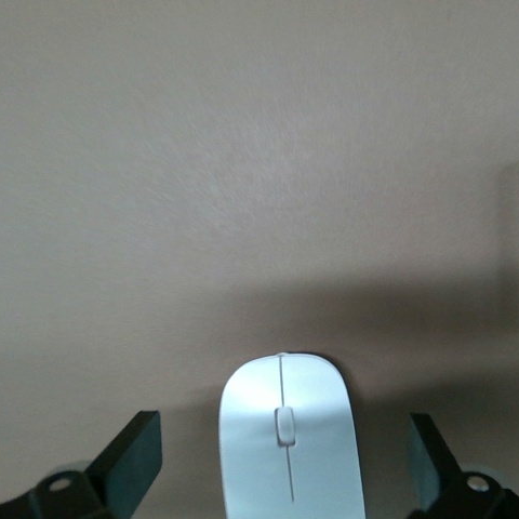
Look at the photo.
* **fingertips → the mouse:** 1.7 cm
